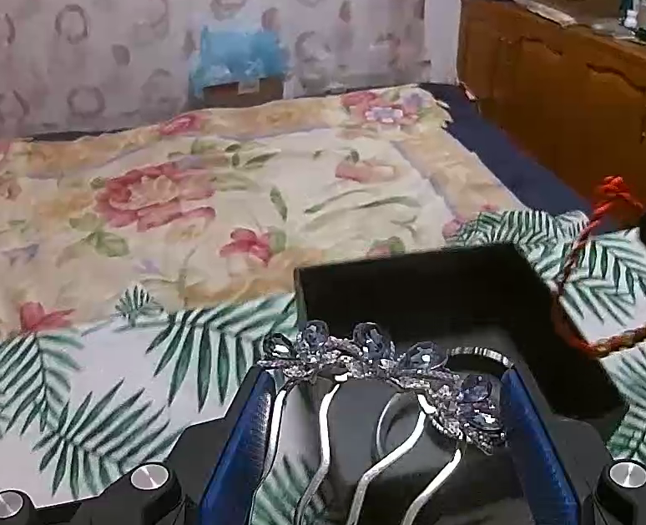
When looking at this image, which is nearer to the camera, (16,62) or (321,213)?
(321,213)

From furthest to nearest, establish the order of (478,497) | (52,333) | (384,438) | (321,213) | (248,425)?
(321,213)
(52,333)
(384,438)
(478,497)
(248,425)

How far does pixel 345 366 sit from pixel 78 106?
82.23 inches

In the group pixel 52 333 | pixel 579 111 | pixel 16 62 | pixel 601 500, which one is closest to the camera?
pixel 601 500

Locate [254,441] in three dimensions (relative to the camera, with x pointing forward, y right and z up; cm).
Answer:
(10.3, -1.5, -3.8)

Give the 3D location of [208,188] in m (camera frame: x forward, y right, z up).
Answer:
(1.056, -0.243, 0.153)

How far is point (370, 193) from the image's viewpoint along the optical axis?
3.308 ft

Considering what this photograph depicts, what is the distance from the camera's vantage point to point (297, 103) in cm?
138.9

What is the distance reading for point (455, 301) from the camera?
0.959 feet

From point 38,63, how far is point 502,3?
6.106ft

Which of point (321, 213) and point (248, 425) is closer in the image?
point (248, 425)

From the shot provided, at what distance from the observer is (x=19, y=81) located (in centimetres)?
169.7

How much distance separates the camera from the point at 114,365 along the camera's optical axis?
0.291 m

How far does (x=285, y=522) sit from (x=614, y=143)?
155.8 centimetres

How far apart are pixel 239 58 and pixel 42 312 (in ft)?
4.707

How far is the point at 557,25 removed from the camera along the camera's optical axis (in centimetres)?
150.1

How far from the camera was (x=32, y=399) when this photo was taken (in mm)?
270

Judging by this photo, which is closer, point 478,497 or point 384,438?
point 478,497

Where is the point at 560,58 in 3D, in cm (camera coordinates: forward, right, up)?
(153.1, 80.1, 70.7)

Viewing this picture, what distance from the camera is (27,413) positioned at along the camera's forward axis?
26.1 cm

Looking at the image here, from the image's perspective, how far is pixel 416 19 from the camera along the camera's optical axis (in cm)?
198.3

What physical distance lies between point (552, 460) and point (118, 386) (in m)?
0.259

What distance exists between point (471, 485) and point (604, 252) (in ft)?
0.835
